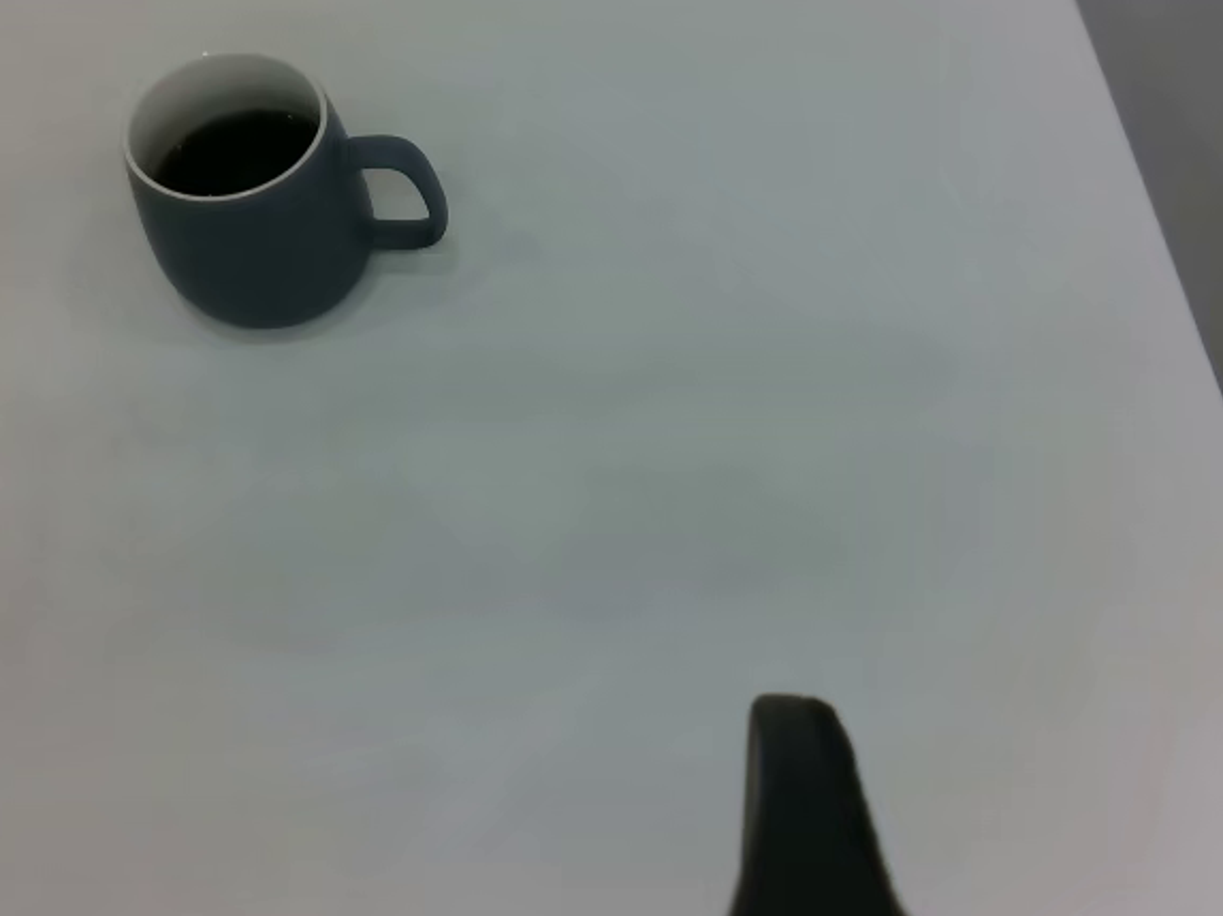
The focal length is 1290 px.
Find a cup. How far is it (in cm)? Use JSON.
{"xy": [265, 257], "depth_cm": 54.4}
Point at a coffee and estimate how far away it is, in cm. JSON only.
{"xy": [235, 152], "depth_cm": 58.4}
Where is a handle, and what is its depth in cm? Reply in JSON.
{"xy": [370, 152], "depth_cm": 56.9}
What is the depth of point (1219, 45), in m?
0.869
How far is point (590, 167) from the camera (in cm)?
62.4
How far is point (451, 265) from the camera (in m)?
0.596
